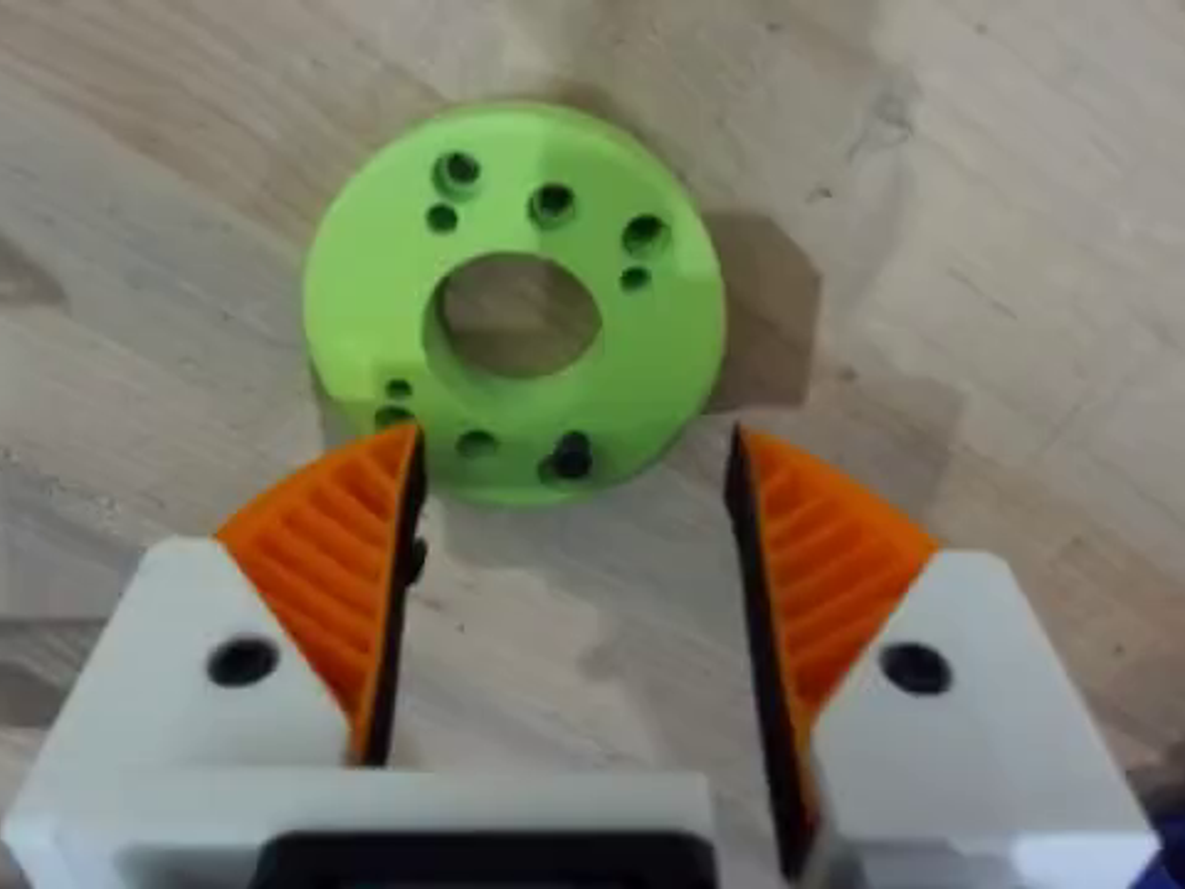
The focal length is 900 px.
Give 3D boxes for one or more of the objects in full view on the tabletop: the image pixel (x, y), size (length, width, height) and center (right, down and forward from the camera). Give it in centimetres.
green plastic ring: [571, 188], [8.5, 8.3, 2.1], [-1.5, -3.0, 19.6] cm

